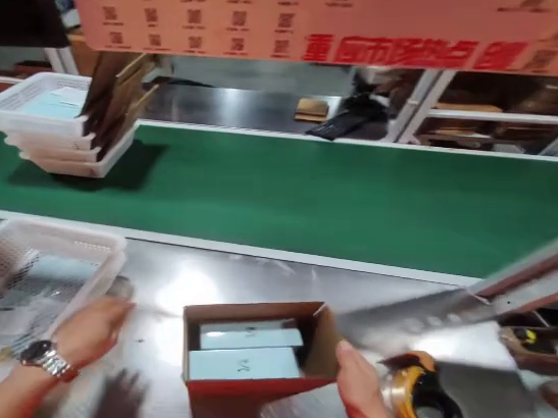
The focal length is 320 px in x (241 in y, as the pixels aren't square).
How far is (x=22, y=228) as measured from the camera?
64.8cm

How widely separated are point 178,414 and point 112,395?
0.455 ft

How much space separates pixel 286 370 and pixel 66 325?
367mm

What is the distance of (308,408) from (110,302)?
0.482 meters

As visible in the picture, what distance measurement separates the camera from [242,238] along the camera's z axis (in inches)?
49.40

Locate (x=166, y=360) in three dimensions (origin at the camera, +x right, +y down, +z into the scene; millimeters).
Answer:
(-238, 427, 611)

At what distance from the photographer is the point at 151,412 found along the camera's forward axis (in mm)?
536

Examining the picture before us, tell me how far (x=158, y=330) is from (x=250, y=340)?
0.240 meters

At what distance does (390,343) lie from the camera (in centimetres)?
79.8

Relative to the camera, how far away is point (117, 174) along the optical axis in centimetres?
117.6

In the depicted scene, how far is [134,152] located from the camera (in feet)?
3.969

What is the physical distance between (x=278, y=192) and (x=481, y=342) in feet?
2.800

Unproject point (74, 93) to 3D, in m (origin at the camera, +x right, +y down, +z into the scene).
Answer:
(-0.704, -0.529, 1.028)

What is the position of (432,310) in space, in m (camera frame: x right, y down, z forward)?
(0.379, 0.355, 0.924)

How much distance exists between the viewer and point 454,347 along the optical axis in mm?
826

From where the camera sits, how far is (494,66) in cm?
44.1

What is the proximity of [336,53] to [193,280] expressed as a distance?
73.0 centimetres

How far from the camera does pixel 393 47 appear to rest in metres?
0.417
